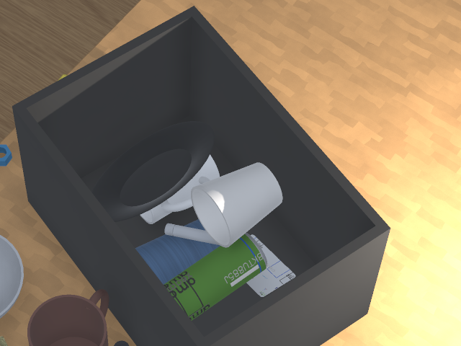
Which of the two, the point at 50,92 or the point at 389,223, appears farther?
the point at 389,223

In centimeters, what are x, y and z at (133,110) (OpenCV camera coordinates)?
(-12.4, -8.0, 182.2)

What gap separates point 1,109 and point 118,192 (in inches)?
47.06

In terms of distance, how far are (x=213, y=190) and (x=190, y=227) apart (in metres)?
0.131

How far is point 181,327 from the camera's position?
5.014ft

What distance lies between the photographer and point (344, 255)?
1.576 m

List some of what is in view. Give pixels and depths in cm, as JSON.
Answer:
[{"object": "can", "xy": [217, 275], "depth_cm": 165.3}]

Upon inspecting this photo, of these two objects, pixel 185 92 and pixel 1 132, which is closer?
pixel 185 92

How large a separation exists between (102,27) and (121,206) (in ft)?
4.411

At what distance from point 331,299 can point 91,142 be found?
383mm

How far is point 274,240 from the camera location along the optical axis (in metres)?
1.830

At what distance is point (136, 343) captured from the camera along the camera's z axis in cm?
174.4

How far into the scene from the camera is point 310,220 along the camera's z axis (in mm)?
1753

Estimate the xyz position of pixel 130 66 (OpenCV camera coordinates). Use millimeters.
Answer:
(-121, -129, 1739)

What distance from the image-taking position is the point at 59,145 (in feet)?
5.816

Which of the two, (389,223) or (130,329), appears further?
(389,223)

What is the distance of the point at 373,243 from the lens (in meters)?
1.598

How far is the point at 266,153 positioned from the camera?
1.763m
